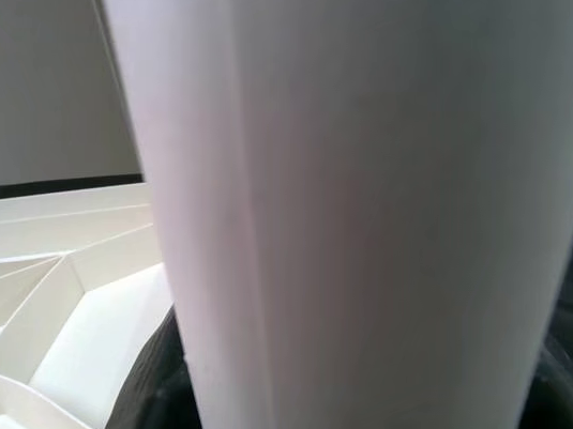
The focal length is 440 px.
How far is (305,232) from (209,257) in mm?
13

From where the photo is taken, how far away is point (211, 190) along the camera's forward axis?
4.8 cm

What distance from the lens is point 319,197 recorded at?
4.5 cm

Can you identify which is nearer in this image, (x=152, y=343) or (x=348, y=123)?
(x=348, y=123)

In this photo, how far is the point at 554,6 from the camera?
3.9cm

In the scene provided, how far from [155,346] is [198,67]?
43mm

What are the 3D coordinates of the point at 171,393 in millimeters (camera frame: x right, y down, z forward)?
(-16, 25, 59)

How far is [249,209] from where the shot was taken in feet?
0.154

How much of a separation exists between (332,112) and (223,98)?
11 mm

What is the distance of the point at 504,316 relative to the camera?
0.171 ft

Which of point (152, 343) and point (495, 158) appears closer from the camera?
point (495, 158)

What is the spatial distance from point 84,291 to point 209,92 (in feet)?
0.848

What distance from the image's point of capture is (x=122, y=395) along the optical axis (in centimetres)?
6.1

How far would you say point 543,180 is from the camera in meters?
0.045

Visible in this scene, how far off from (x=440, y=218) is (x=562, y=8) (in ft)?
0.072

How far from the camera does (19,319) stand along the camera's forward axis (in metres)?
0.235

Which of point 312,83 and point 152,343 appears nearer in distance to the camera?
point 312,83

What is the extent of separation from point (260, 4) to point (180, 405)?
0.051 meters

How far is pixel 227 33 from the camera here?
0.041 meters

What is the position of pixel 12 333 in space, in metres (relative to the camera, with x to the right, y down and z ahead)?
(-0.144, 0.063, 0.225)

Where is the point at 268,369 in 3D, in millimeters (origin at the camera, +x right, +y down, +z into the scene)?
(-2, 20, 54)
